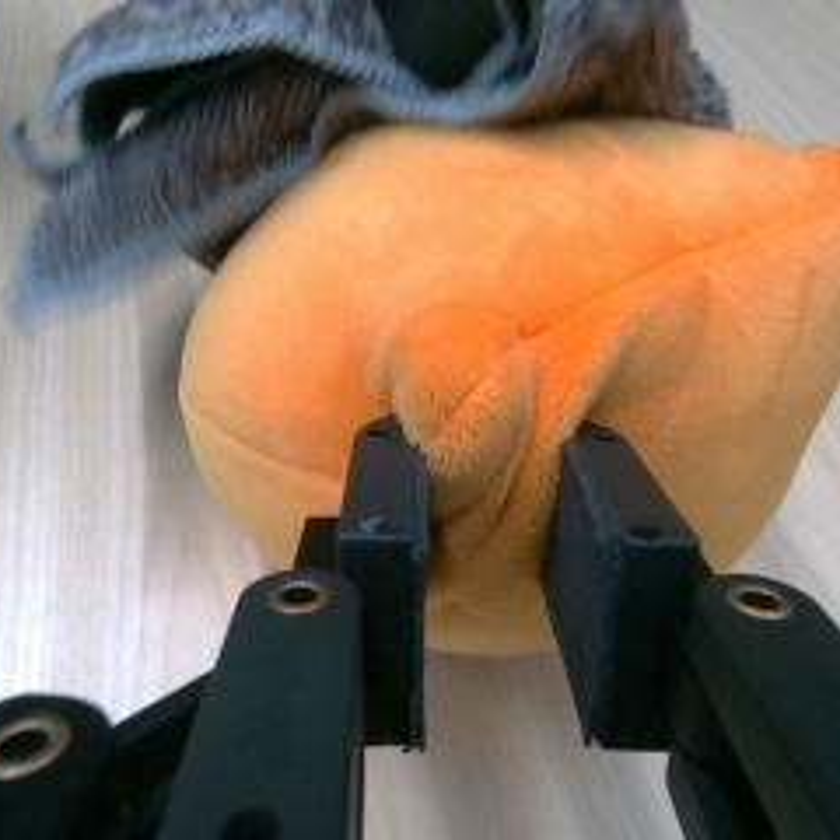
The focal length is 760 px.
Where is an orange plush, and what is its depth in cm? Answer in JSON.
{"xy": [498, 285], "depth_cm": 10.9}
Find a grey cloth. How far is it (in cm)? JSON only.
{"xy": [211, 92], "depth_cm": 14.4}
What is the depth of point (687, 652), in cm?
7.0
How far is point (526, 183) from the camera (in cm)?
10.2
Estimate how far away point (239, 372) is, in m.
0.103
